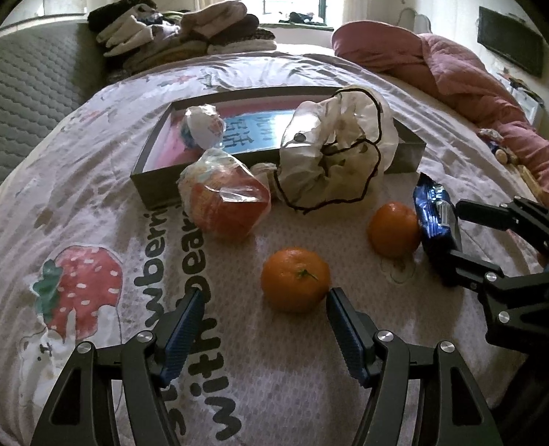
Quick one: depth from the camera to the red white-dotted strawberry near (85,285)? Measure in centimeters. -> 12.0 centimeters
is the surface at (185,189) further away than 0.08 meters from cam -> yes
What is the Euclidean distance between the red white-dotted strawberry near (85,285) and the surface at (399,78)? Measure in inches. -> 40.5 inches
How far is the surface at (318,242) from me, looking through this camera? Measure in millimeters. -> 154 millimeters
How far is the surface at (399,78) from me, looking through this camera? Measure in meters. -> 0.651 meters
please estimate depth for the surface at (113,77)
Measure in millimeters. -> 812 millimeters
